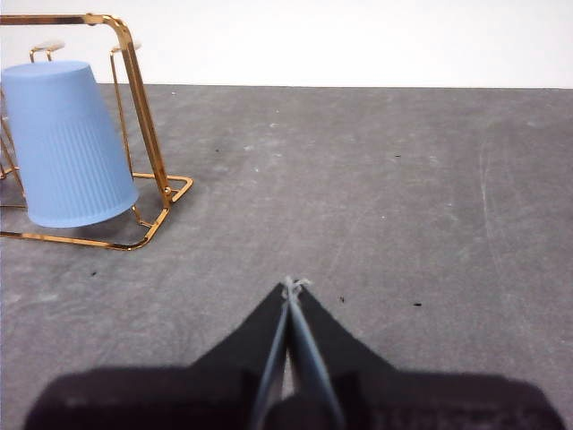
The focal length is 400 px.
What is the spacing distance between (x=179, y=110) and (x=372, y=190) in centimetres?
36.7

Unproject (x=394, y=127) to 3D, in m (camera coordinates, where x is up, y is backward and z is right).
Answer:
(0.119, -0.559, 0.139)

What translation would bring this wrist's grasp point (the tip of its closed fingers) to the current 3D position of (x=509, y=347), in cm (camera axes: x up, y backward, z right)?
(-5.4, -13.1, 13.4)

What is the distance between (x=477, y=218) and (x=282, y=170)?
209 mm

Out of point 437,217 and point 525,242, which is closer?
point 525,242

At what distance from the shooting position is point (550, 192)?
40.6cm

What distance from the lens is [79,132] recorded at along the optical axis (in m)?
0.283

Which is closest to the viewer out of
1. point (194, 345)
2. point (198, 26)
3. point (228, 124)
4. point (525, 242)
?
point (194, 345)

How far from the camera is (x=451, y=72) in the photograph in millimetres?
697

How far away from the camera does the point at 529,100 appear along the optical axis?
24.97 inches

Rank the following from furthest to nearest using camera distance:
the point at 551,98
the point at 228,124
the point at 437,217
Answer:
the point at 551,98
the point at 228,124
the point at 437,217

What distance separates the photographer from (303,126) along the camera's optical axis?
0.571 meters

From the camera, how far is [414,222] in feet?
1.208

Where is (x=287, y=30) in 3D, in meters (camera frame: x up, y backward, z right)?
(0.313, -0.690, -0.010)

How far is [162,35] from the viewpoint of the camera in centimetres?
71.9

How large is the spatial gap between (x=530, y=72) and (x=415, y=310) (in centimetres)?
59.3

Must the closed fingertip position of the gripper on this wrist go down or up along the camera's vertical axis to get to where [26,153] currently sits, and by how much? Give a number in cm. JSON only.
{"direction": "up", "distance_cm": 7.1}

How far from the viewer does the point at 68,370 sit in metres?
0.248

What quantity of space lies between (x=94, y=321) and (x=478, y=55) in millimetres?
686

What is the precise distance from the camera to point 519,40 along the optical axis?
65.8 cm

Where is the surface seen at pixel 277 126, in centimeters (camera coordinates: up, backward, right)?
(12.4, -57.3, -2.4)

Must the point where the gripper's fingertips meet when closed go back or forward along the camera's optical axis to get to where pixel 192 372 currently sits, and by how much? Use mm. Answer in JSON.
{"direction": "back", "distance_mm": 67}

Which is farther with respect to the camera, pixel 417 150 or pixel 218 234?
pixel 417 150

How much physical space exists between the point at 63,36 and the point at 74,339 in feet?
2.257

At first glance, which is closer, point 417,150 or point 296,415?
point 296,415

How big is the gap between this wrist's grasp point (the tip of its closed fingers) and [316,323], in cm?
2.5

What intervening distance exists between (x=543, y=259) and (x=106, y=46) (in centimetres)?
76.9
